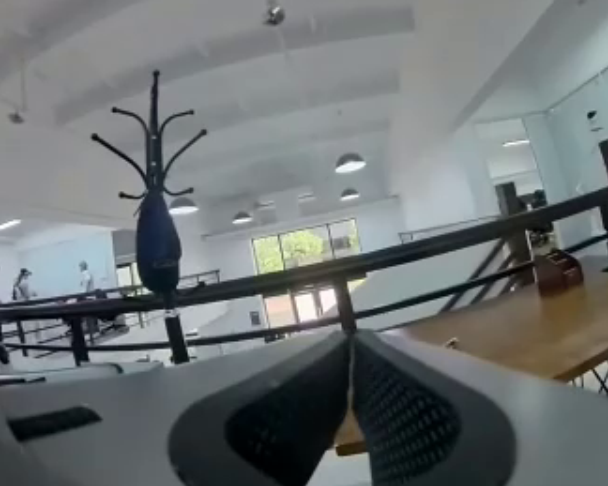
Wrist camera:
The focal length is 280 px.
The estimated depth of point column 441, row 60 from the camera is 2.53 metres.
The estimated depth of point column 586, row 166 from the camera is 2.56 metres.
The estimated depth of point column 569, row 162 from the camera is 2.88 metres.
The estimated depth of point column 458, row 40 from the camera is 2.04 metres.
